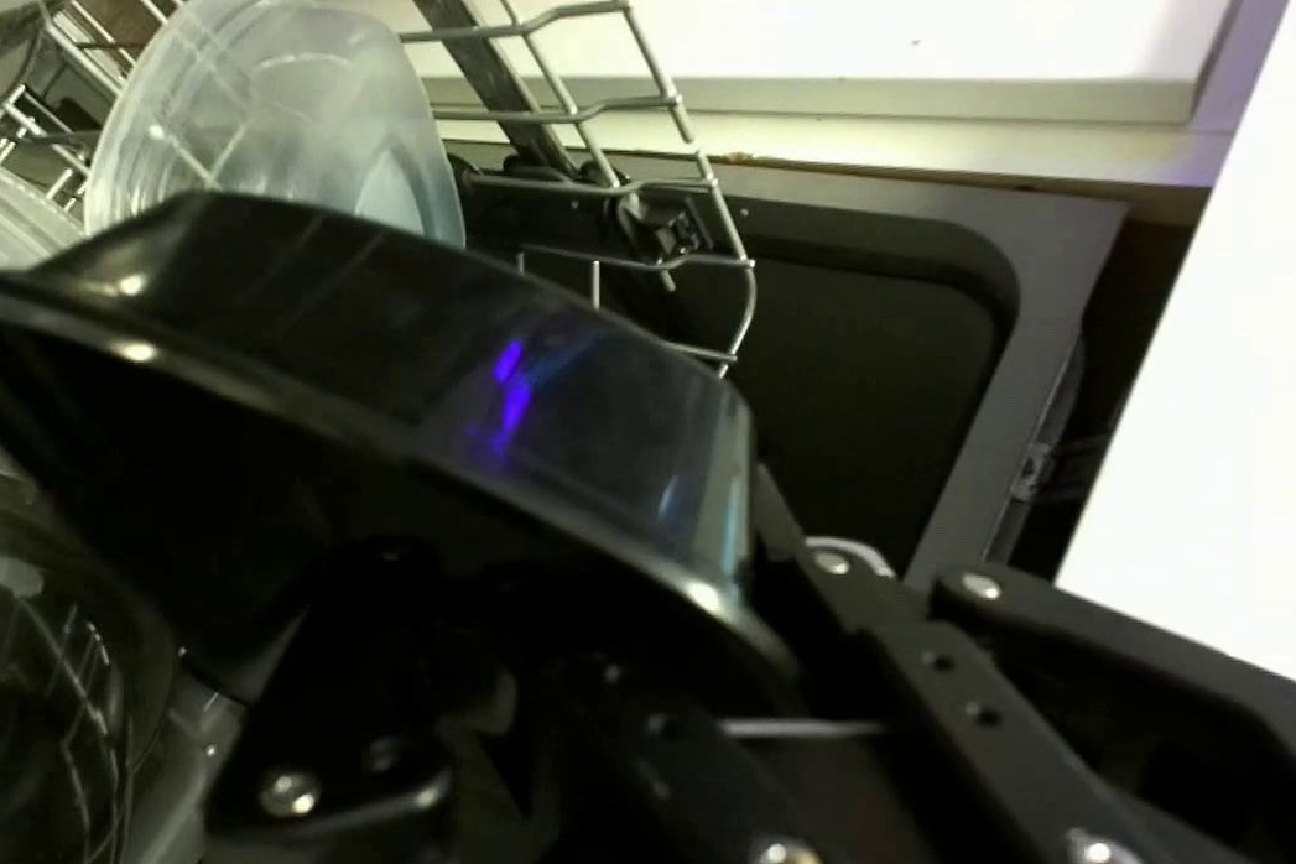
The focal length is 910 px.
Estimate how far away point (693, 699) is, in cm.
9.6
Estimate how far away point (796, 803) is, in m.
0.08
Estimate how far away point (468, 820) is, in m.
0.10
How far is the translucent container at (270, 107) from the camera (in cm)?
30.4
